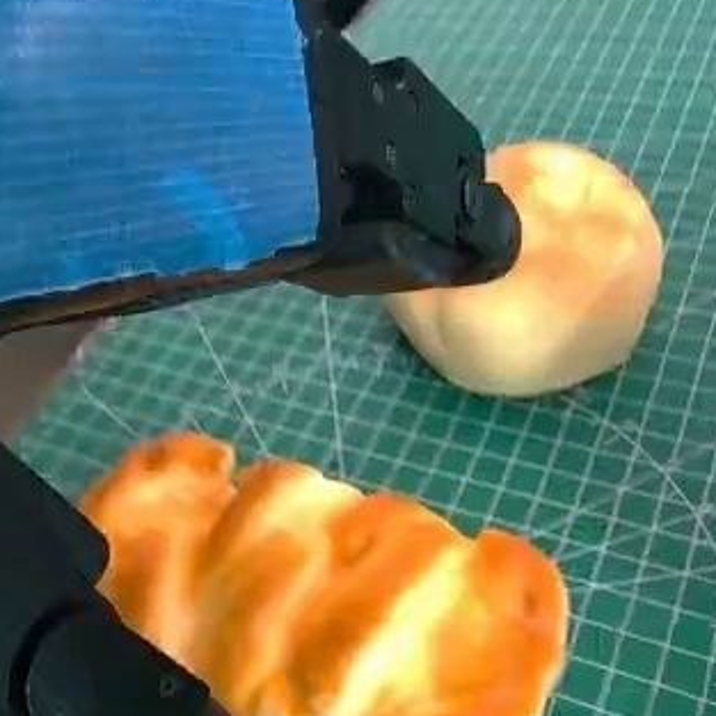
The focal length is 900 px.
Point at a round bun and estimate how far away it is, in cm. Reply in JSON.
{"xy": [547, 325], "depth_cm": 22.5}
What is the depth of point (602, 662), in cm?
19.7
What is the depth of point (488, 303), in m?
0.226
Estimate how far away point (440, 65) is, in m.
0.375
